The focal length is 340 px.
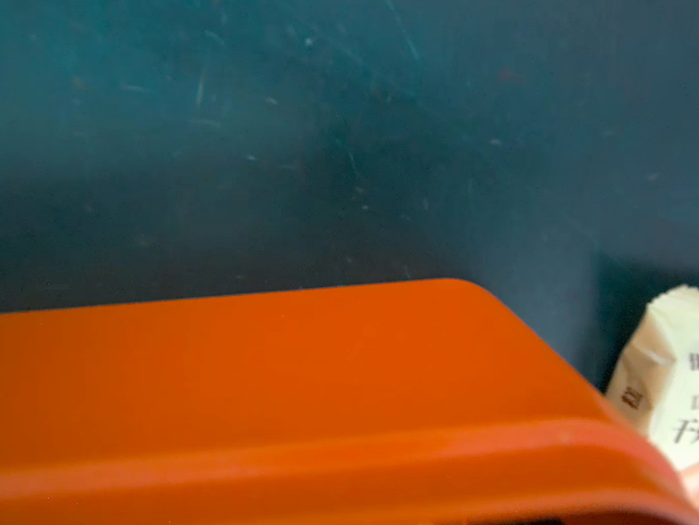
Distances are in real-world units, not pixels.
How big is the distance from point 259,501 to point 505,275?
8.4cm

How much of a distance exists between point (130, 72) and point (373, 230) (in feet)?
0.22

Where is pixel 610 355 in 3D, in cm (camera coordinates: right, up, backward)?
(7.9, -2.6, -10.4)

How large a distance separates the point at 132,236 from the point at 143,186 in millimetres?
13

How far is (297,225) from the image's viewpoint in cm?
9.0

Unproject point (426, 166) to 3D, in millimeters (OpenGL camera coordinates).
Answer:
(20, 23, -88)

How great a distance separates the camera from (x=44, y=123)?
79 mm

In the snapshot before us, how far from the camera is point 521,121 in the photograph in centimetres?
8.6

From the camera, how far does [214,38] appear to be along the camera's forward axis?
0.251 ft

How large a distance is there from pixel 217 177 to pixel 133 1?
3.8 cm

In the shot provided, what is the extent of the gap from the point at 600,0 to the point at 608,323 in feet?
0.26

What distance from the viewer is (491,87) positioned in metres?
0.08

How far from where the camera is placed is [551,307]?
0.10m

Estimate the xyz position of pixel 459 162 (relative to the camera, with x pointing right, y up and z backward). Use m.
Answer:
(0.028, 0.024, -0.088)

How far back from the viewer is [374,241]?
9.3 cm

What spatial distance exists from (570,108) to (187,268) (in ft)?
0.35

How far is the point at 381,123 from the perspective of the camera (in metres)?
0.08

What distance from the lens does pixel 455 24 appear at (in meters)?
0.08
